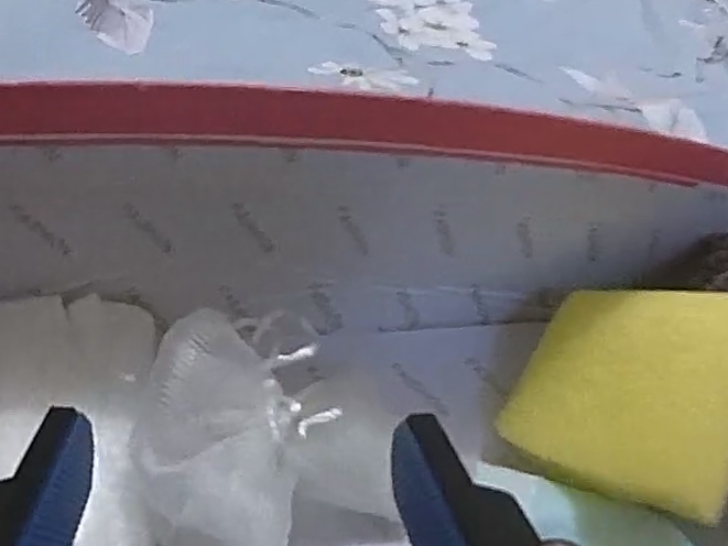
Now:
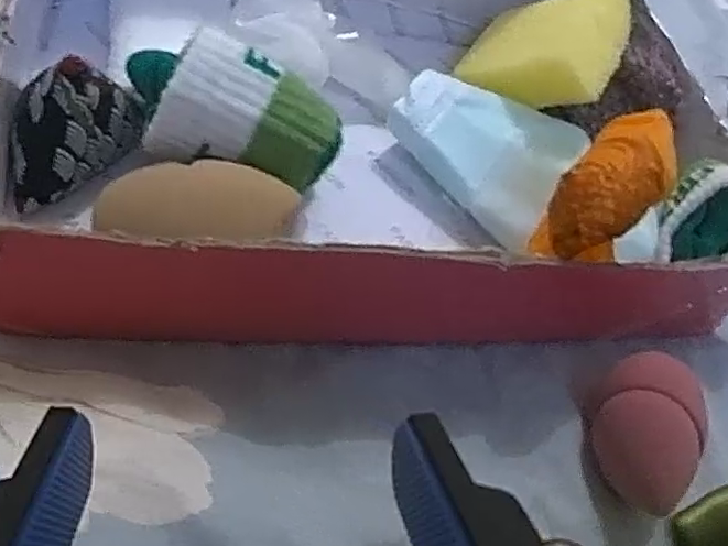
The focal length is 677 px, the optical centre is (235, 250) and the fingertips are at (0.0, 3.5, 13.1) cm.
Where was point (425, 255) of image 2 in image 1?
out of view
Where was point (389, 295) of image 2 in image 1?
out of view
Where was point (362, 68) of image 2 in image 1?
[349, 469]
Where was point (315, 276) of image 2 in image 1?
out of view
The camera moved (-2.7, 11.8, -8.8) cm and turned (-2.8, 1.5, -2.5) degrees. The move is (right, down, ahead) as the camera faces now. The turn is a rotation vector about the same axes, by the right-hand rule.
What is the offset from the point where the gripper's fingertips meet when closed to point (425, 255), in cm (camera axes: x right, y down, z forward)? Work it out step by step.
Match in image 1: out of view, so can't triangulate
Depth ≈ 15.6 cm
Right of the camera = (x - centre x) * depth / focal length = (425 - 235) * 15.6 / 677 = 4.4 cm
Down from the camera = (y - centre y) * depth / focal length = (255 - 250) * 15.6 / 677 = 0.1 cm
Offset = (right, down, depth) - fingertips = (4.4, 0.1, 15.6) - (0.0, 3.5, 13.1) = (4.4, -3.4, 2.5) cm
Between the fingers? no
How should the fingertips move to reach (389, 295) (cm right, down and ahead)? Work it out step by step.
Match in image 1: out of view, so can't triangulate
Depth ≈ 16.9 cm
Right of the camera = (x - centre x) * depth / focal length = (389 - 235) * 16.9 / 677 = 3.8 cm
Down from the camera = (y - centre y) * depth / focal length = (295 - 250) * 16.9 / 677 = 1.1 cm
Offset = (right, down, depth) - fingertips = (3.8, 1.1, 16.9) - (0.0, 3.5, 13.1) = (3.8, -2.4, 3.8) cm
Between the fingers? no
